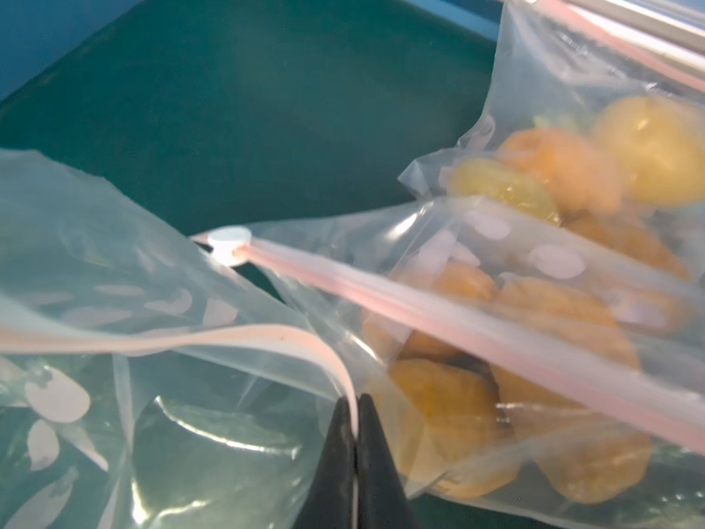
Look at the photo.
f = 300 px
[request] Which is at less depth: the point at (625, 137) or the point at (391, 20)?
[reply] point at (625, 137)
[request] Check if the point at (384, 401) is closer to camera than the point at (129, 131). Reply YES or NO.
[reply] YES
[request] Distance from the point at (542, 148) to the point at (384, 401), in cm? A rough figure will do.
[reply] 20
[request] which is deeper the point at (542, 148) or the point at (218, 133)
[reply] point at (218, 133)
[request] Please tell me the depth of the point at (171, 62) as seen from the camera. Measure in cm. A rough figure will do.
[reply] 33
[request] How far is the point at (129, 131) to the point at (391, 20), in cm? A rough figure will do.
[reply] 32
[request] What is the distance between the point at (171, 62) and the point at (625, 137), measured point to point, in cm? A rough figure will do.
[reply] 44
